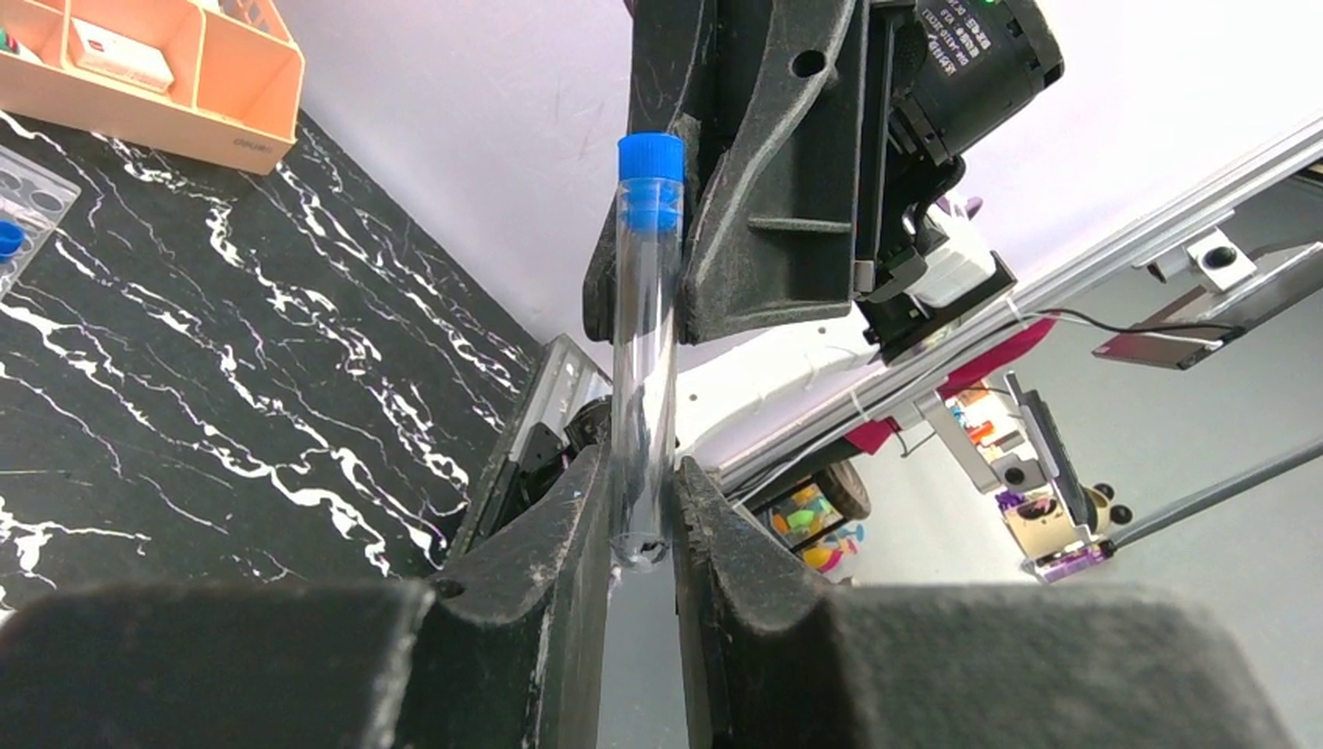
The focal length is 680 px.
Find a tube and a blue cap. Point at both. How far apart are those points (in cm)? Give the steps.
Tube: at (649, 195), depth ≈ 12.6 cm
Blue cap: at (649, 149), depth ≈ 12.4 cm
Gap across the image ≈ 0.8 cm
Depth gap = 12.6 - 12.4 = 0.2 cm
Distance = √(gap across the image² + depth gap²) = √(0.8² + 0.2²) = 0.8 cm
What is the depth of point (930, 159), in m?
0.262
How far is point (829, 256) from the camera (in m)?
0.184
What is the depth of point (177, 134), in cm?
49.1
